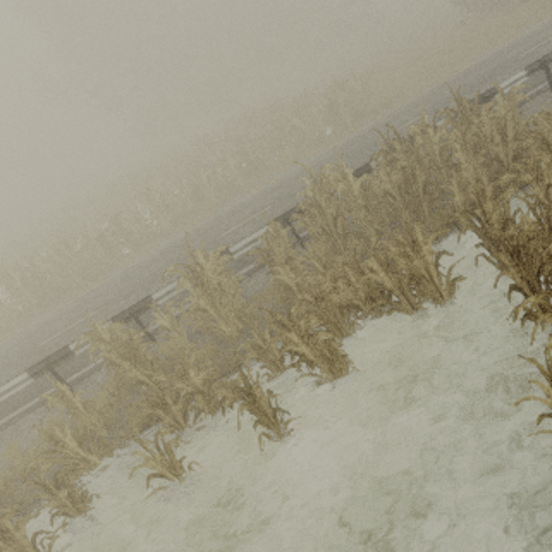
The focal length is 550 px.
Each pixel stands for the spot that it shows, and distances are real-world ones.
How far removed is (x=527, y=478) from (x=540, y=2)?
25.5 m

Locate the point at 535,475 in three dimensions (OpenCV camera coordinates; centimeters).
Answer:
(281, 216, 545)

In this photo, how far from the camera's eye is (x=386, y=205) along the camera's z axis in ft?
37.0

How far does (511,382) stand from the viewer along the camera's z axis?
22.2 feet

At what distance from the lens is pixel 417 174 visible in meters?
10.6

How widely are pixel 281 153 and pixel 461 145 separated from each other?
13259mm

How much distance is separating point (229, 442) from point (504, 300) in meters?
5.23

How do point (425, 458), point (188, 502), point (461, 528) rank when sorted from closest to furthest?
point (461, 528) → point (425, 458) → point (188, 502)

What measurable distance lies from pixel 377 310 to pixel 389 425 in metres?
2.32

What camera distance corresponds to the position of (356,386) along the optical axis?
8694mm

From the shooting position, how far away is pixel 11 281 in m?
21.8

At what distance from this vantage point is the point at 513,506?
534 centimetres

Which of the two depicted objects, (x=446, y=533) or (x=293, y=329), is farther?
(x=293, y=329)

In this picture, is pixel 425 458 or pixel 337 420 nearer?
pixel 425 458

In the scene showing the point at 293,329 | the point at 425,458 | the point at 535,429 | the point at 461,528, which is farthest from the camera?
the point at 293,329

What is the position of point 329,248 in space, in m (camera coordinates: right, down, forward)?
(1.17, -0.56, 11.33)

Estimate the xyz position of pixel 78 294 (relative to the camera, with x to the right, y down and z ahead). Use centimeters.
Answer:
(-660, 71, 2087)

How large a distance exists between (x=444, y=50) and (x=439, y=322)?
22182 mm

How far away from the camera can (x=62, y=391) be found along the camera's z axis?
1018cm
